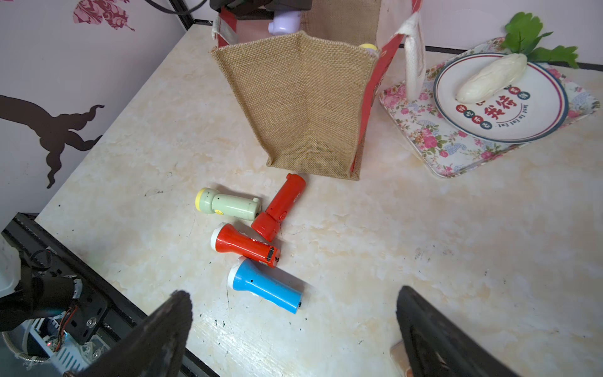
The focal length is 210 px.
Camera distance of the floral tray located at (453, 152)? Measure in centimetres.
38.3 cm

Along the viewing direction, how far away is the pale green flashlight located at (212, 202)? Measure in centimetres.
39.7 cm

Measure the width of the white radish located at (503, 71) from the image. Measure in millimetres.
45 mm

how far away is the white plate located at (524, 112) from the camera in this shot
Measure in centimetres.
38.1 cm

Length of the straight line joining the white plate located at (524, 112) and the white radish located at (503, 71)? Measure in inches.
3.1 in

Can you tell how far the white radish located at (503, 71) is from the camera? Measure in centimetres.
37.2 cm

